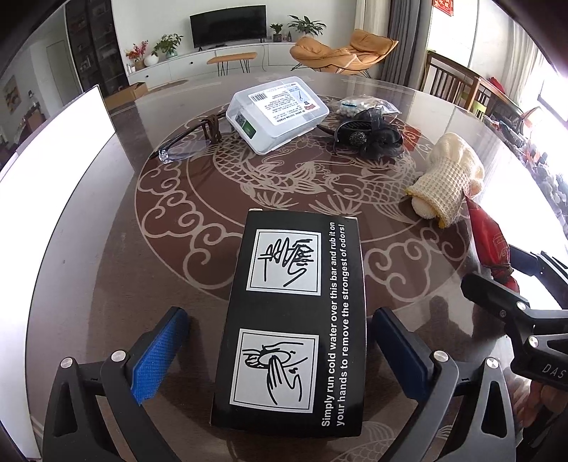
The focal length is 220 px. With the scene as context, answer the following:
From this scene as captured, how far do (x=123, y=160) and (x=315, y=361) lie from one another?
0.938 ft

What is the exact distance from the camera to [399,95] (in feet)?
1.112

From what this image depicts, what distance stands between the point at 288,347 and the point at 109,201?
0.211 meters

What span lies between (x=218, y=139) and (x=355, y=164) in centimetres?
14.0

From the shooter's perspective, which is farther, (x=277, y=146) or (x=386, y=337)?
(x=277, y=146)

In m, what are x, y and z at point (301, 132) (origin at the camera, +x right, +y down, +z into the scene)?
(0.023, -0.113, 0.196)

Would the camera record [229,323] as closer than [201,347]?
Yes

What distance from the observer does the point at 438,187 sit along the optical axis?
0.132 meters

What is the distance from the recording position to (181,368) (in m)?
0.098

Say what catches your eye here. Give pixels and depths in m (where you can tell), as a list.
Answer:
- black box (294, 320): 0.080 m
- tabletop (106, 248): 0.138 m
- white container (42, 184)

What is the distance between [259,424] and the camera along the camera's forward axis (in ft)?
0.198

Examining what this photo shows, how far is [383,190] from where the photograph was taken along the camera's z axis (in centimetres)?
16.6

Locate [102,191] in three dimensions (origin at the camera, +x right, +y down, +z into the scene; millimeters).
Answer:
(-194, -61, 177)

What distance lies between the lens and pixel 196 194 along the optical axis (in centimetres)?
16.4

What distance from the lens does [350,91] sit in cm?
31.1

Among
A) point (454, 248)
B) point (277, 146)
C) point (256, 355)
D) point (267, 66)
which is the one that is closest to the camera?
point (256, 355)

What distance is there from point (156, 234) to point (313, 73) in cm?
47.9

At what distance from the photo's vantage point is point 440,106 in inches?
13.78
